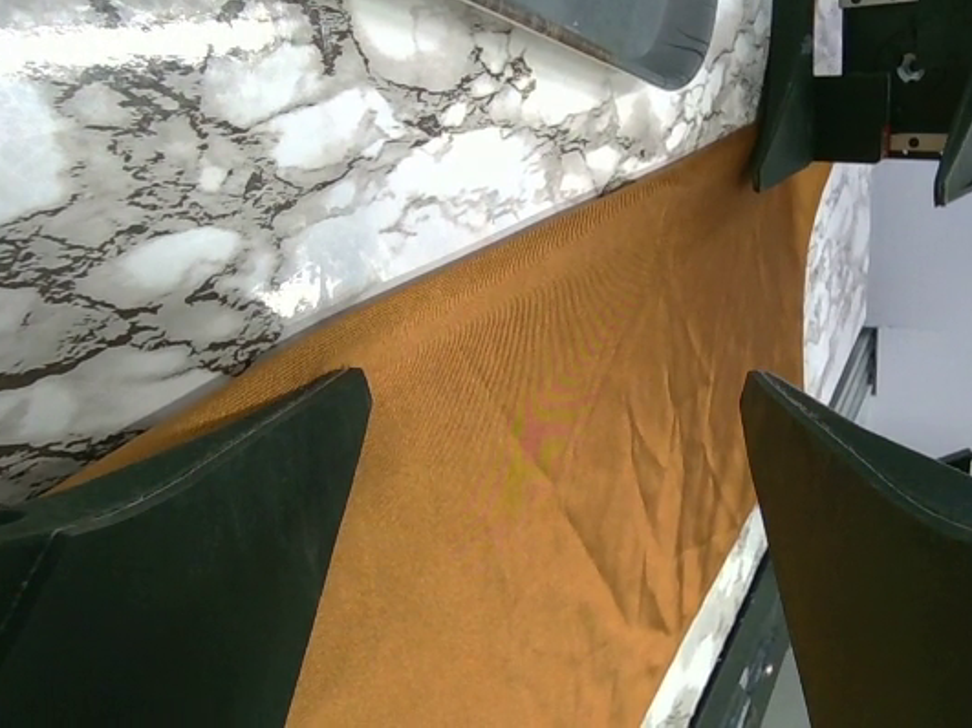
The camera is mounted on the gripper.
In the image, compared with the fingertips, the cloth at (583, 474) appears lower.
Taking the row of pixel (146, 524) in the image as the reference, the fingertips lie above it.
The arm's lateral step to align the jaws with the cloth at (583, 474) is 1 cm right.
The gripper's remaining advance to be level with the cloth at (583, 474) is 3 cm.
